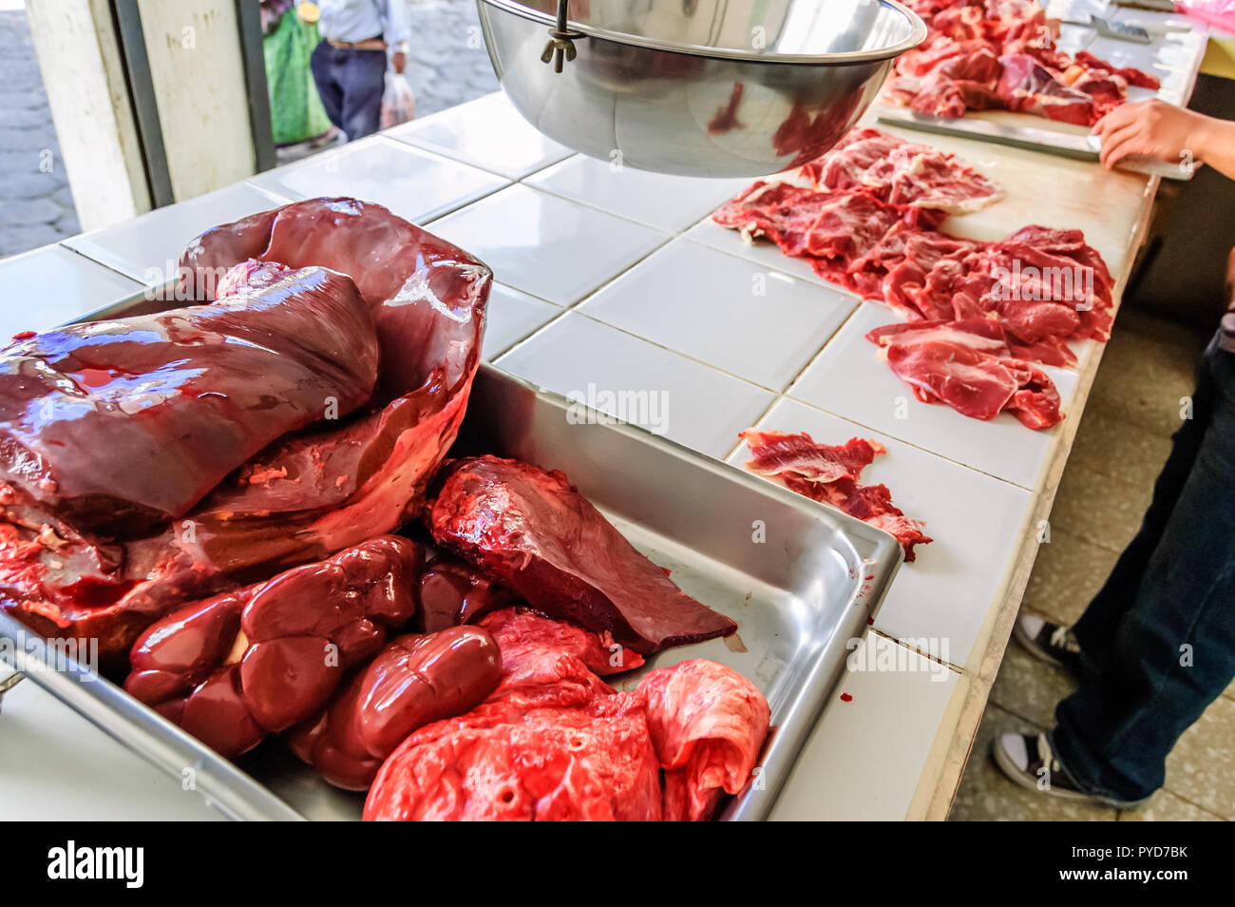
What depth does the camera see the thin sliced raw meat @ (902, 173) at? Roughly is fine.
1.9 m.
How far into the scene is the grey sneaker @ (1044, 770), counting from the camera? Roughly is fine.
1.6 m.
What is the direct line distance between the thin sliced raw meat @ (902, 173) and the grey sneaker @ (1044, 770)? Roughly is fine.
0.9 m.
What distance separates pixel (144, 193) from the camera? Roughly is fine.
1.8 m.
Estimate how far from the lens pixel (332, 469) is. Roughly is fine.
1.0 m.
